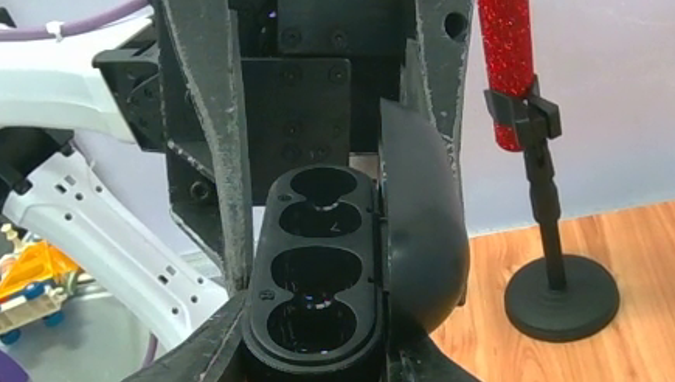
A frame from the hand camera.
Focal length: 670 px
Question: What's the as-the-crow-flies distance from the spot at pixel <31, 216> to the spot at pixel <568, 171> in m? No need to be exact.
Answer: 0.58 m

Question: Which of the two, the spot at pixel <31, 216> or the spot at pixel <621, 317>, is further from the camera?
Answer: the spot at pixel <621, 317>

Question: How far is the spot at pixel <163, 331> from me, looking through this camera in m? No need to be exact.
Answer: 0.53 m

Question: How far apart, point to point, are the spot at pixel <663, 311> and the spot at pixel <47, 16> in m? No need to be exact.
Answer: 0.70 m

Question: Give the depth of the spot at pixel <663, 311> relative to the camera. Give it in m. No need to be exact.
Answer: 0.61 m

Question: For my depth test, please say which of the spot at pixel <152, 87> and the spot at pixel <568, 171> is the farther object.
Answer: the spot at pixel <568, 171>

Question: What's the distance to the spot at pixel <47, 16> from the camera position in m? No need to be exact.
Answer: 0.74 m

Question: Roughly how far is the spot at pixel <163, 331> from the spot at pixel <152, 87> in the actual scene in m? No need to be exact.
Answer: 0.26 m

